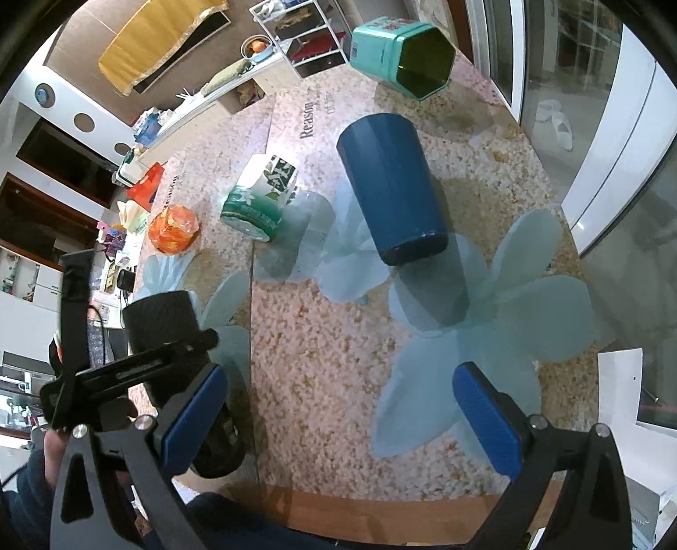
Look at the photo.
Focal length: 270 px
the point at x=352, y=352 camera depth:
7.9 inches
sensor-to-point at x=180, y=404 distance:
2.9 inches
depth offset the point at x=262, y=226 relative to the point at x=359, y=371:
1.4 inches
